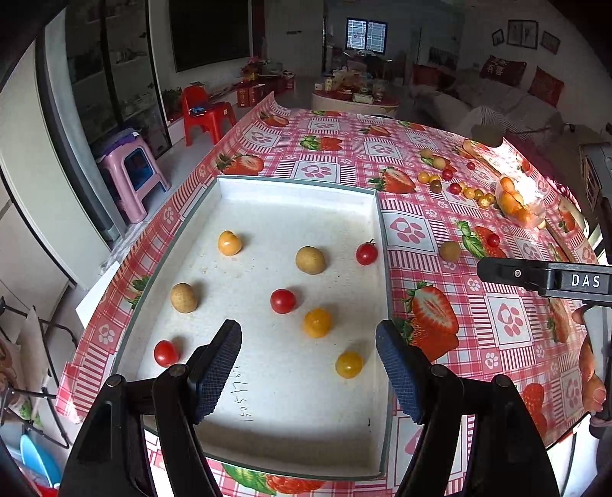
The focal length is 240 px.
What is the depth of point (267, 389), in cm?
16.1
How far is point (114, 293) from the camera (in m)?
0.161
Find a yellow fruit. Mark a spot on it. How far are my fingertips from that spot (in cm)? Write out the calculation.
Where the fingertips would meet: at (308, 322), depth ~ 13.1 cm
Yellow fruit: at (230, 242), depth ~ 22.8 cm
Forward = object depth - fingertip depth = 22.8 - 13.1 = 9.7 cm
Right of the fingertips ~ -7.9 cm
Down from the fingertips ~ -5.3 cm
Distance = sqrt(forward**2 + right**2 + down**2) = sqrt(9.7**2 + (-7.9)**2 + (-5.3)**2) = 13.6 cm
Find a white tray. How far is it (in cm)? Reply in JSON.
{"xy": [298, 187], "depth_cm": 28.6}
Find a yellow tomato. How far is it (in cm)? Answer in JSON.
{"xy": [349, 364], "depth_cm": 16.1}
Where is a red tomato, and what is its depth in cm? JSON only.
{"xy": [283, 301], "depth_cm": 19.2}
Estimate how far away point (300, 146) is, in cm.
42.7
